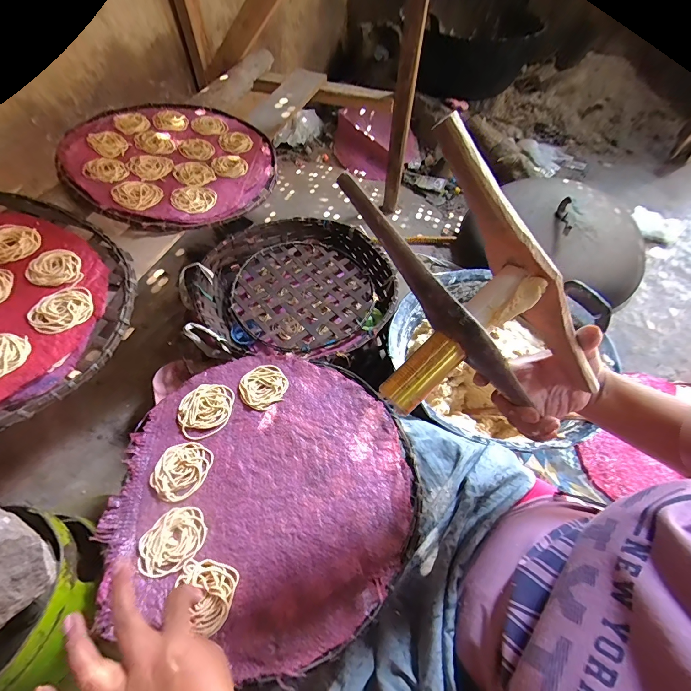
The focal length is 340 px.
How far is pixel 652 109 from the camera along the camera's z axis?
50.35 inches

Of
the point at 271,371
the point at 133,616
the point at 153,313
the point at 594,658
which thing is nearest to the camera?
the point at 594,658

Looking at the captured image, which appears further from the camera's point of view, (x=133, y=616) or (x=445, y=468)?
(x=445, y=468)

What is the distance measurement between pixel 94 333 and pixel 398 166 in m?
0.93

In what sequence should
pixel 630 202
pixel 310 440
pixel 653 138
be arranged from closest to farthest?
pixel 310 440, pixel 630 202, pixel 653 138

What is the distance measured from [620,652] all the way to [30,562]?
461 mm

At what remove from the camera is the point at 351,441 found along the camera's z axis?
43.8 centimetres

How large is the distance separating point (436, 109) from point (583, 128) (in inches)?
25.09

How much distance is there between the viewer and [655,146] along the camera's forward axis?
127.8 centimetres

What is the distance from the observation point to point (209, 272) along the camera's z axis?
30.95 inches

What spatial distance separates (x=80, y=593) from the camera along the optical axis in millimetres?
353

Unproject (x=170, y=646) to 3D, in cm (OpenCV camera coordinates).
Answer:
(-13.6, 23.5, 26.3)

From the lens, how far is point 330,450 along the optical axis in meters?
0.43

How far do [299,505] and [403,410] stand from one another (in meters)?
0.20

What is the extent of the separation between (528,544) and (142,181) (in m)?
0.80

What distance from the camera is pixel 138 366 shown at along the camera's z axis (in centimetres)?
82.8

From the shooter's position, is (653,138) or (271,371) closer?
(271,371)

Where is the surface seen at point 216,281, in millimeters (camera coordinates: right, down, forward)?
(-314, -156, 822)

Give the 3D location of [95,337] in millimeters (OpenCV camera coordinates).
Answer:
(-334, -10, 450)

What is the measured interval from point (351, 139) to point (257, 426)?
1.27 meters

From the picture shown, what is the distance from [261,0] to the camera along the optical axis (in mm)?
827

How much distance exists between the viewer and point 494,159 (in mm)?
1249

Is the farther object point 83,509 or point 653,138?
point 653,138
